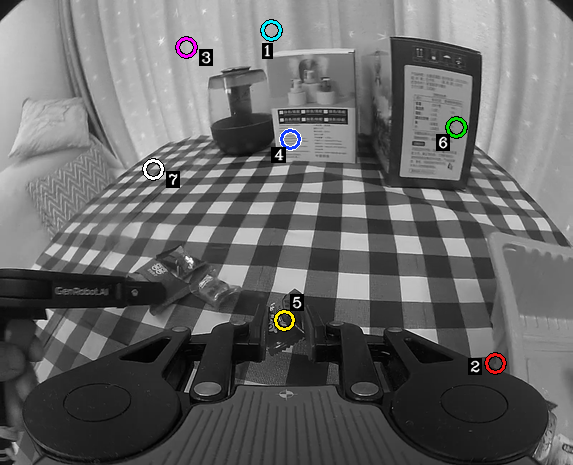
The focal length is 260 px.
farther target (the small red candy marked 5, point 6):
point 6
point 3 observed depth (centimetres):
64
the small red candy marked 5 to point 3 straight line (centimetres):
92
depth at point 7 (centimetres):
49
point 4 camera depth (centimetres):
41
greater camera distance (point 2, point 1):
point 1
